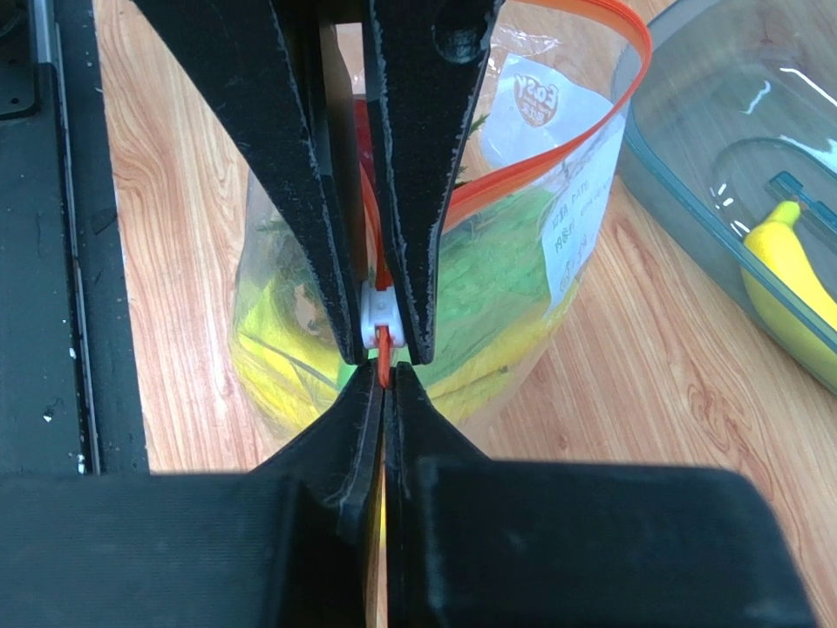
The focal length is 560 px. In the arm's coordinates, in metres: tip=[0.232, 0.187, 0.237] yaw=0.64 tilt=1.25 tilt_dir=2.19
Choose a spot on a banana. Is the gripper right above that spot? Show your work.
Banana: pixel (774, 245)
Where the gripper would land: (365, 465)
Offset right in the picture ≈ 0.268 m
Offset up in the picture ≈ 0.134 m
Picture right, in the arm's axes = (cos(yaw), sin(yaw)) = (cos(0.64), sin(0.64)) = (0.802, 0.597)
Picture up, in the arm's axes = (-sin(yaw), cos(yaw)) = (-0.597, 0.802)
Move = offset right · picture right + offset up · picture up = 0.268 · (0.802, 0.597) + 0.134 · (-0.597, 0.802) = (0.135, 0.267) m
Target = tip + move = (0.232, 0.187) + (0.135, 0.267) = (0.367, 0.454) m
Length of the move = √(0.135² + 0.267²) = 0.299 m
Lined up (within 0.02 m)? 0.299 ≥ 0.02, so no
